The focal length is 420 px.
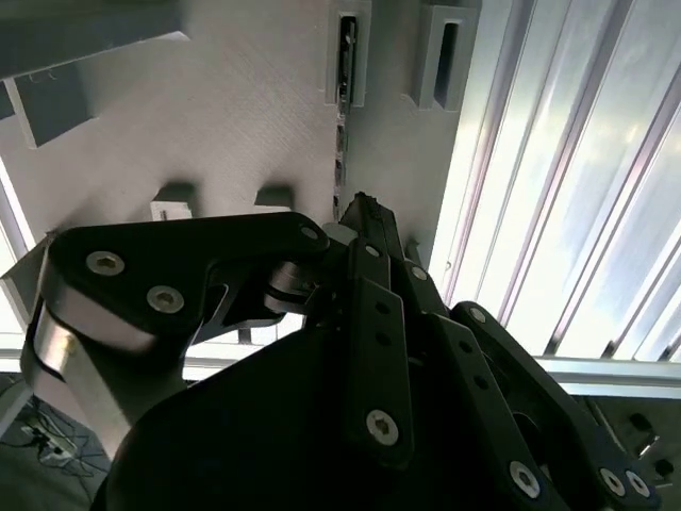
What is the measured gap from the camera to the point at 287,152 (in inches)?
7.57

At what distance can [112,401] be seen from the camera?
69mm

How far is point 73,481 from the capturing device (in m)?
1.875

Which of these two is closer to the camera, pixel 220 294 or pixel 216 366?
pixel 220 294

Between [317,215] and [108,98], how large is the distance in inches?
4.13

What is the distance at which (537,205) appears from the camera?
0.215 m

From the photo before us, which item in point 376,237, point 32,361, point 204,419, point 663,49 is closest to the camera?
point 204,419

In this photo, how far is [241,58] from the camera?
0.559 feet

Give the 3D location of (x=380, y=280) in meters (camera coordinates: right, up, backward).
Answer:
(0.011, -0.008, -0.112)

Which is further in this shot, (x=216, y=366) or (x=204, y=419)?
(x=216, y=366)

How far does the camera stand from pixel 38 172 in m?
0.196

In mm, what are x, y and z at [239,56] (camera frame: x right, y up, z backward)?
(-40, 79, -170)

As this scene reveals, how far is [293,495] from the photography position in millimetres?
58

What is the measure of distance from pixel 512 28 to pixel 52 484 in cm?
244.6

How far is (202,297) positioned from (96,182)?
0.507 ft

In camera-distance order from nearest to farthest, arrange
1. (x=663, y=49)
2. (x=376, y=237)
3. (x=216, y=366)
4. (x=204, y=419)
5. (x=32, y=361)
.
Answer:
(x=204, y=419) < (x=32, y=361) < (x=376, y=237) < (x=663, y=49) < (x=216, y=366)

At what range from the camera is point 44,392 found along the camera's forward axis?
8.8cm

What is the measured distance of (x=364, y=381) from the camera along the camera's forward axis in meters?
0.073

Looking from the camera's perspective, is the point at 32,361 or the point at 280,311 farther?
the point at 280,311

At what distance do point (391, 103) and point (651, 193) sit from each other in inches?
5.61

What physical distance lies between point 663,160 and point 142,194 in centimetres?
25.2

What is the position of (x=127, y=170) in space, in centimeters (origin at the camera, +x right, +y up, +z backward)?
(-9.9, 3.8, -19.6)
